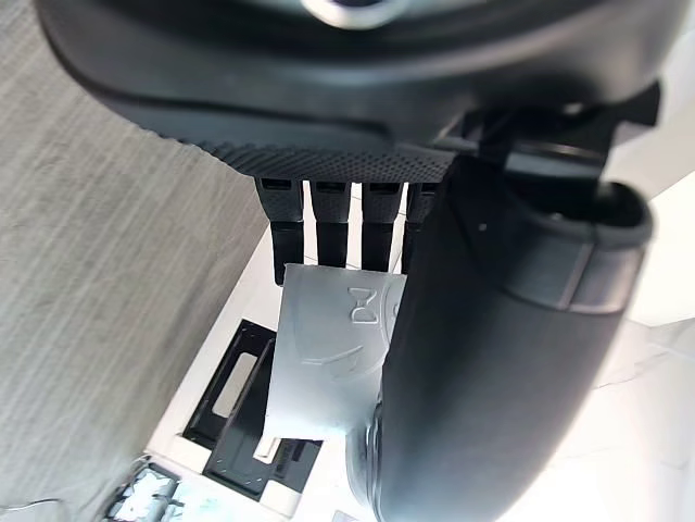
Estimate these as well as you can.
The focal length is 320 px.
Question: Is the camera closer to the spot at pixel (292, 353) than to the spot at pixel (657, 17)?
A. Yes B. No
Answer: B. No

Question: Tell me if the spot at pixel (389, 270) is farther away than the spot at pixel (285, 407).
A. Yes B. No
Answer: A. Yes

Question: Checking: how far is the spot at pixel (87, 401) from my camera right now?
A. 231 centimeters B. 50 centimeters C. 107 centimeters D. 497 centimeters
Answer: C. 107 centimeters

